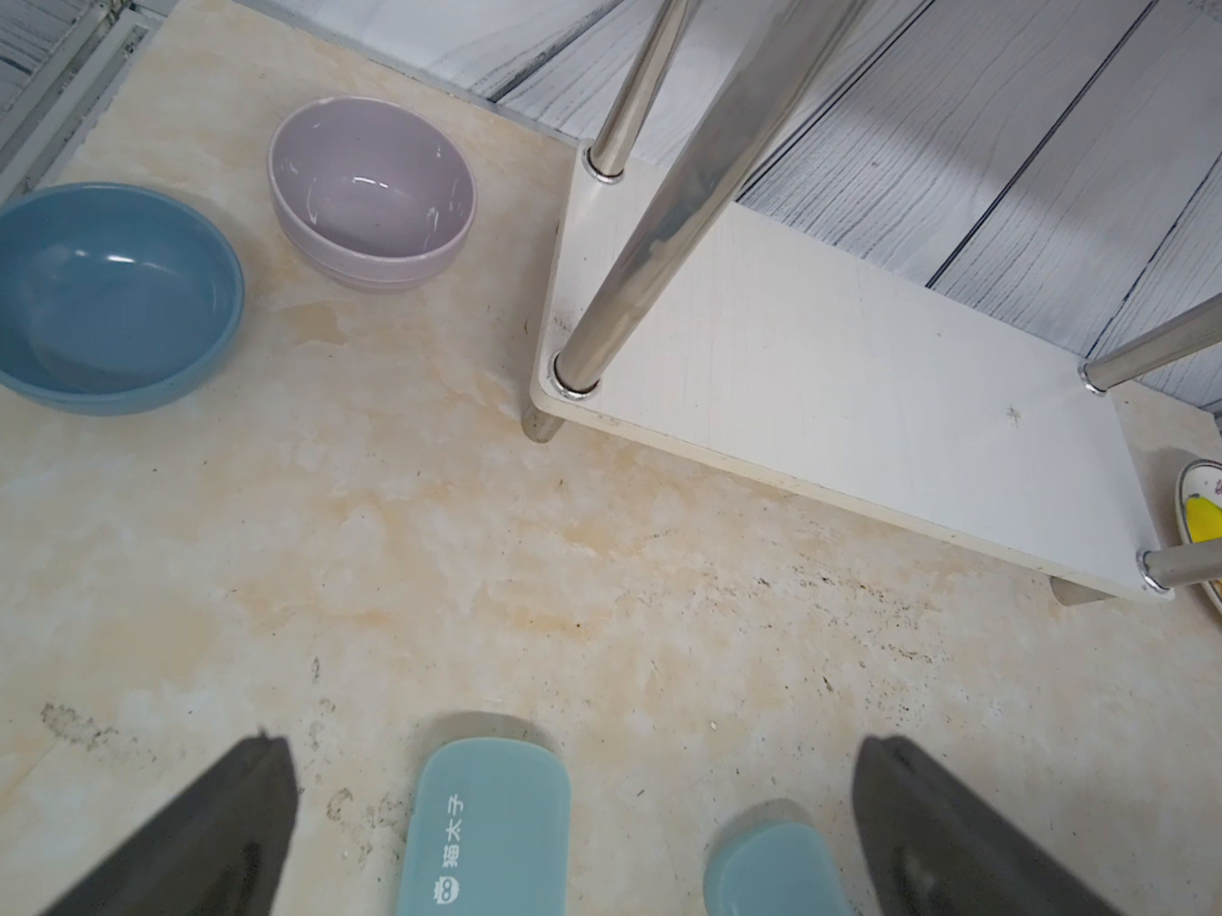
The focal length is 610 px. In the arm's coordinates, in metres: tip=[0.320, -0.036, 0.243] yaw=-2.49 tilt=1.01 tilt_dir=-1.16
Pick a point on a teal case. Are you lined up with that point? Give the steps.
Teal case: at (490, 824)
Going straight down, the gripper lands at: (380, 761)
Offset right in the picture ~ 0.051 m
Offset up in the picture ~ -0.024 m
Picture right, in the arm's axes = (cos(yaw), sin(yaw)) = (cos(-2.49), sin(-2.49)) = (-0.795, -0.606)
Picture up, in the arm's axes = (-sin(yaw), cos(yaw)) = (0.606, -0.795)
Move = offset right * picture right + offset up * picture up = 0.051 * (-0.795, -0.606) + (-0.024) * (0.606, -0.795) = (-0.055, -0.012) m
New position = tip + move = (0.320, -0.036) + (-0.055, -0.012) = (0.265, -0.048) m
Length of the move = sqrt((-0.055)**2 + (-0.012)**2) = 0.056 m
Lined up (within 0.02 m)? 0.056 >= 0.02, so no
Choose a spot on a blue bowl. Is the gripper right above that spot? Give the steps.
Blue bowl: at (91, 281)
Going straight down, the gripper lands at: (380, 761)
Offset right in the picture ~ -0.177 m
Offset up in the picture ~ 0.205 m
Picture right, in the arm's axes = (cos(yaw), sin(yaw)) = (cos(-2.49), sin(-2.49)) = (-0.795, -0.606)
Picture up, in the arm's axes = (-sin(yaw), cos(yaw)) = (0.606, -0.795)
Move = offset right * picture right + offset up * picture up = -0.177 * (-0.795, -0.606) + 0.205 * (0.606, -0.795) = (0.265, -0.056) m
New position = tip + move = (0.320, -0.036) + (0.265, -0.056) = (0.585, -0.092) m
Length of the move = sqrt(0.265**2 + (-0.056)**2) = 0.271 m
Lined up (within 0.02 m)? 0.271 >= 0.02, so no
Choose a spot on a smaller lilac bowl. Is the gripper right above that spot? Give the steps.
Smaller lilac bowl: at (368, 176)
Going straight down, the gripper lands at: (380, 761)
Offset right in the picture ~ -0.053 m
Offset up in the picture ~ 0.302 m
Picture right, in the arm's axes = (cos(yaw), sin(yaw)) = (cos(-2.49), sin(-2.49)) = (-0.795, -0.606)
Picture up, in the arm's axes = (-sin(yaw), cos(yaw)) = (0.606, -0.795)
Move = offset right * picture right + offset up * picture up = -0.053 * (-0.795, -0.606) + 0.302 * (0.606, -0.795) = (0.225, -0.208) m
New position = tip + move = (0.320, -0.036) + (0.225, -0.208) = (0.545, -0.244) m
Length of the move = sqrt(0.225**2 + (-0.208)**2) = 0.306 m
Lined up (within 0.02 m)? 0.306 >= 0.02, so no
